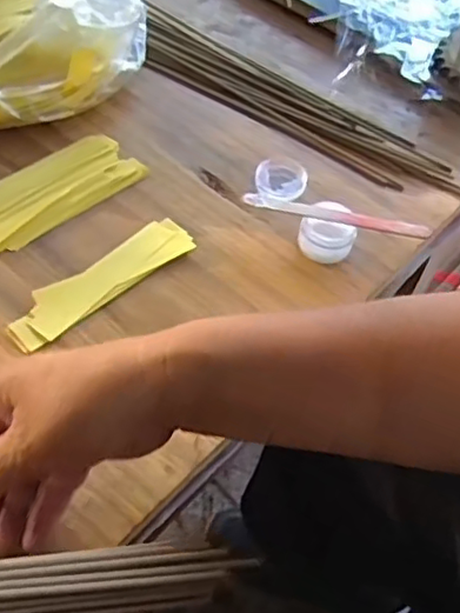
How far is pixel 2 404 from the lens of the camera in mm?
294

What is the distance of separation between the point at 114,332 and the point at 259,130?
0.216 metres

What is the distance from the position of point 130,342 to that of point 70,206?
208 mm

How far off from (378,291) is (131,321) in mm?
166

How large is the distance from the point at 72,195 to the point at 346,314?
254mm

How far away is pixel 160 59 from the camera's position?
0.570m

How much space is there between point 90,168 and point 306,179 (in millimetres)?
157

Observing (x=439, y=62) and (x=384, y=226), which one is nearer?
(x=384, y=226)

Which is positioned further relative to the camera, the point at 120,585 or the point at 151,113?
the point at 151,113

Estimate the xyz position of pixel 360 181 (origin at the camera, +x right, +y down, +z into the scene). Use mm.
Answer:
(96, -92, 511)

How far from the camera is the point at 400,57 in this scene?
0.558 metres

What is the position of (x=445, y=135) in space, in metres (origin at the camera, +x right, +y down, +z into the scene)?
(0.168, -0.134, 0.545)

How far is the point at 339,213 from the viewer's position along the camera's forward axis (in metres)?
0.456

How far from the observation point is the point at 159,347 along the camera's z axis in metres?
0.283

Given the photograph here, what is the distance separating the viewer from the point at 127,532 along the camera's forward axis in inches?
13.45

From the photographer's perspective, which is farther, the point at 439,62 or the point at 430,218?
the point at 439,62

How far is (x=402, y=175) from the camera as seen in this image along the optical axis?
0.516 meters

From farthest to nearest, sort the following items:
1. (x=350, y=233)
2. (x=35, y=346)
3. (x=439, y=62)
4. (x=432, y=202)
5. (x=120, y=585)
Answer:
(x=439, y=62) > (x=432, y=202) > (x=350, y=233) > (x=35, y=346) > (x=120, y=585)

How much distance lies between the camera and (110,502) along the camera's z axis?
35.1cm

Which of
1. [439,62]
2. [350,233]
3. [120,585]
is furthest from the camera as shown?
[439,62]

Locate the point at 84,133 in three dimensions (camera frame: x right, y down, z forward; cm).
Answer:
(-11.3, -13.4, 51.8)

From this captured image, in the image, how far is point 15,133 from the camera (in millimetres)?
510
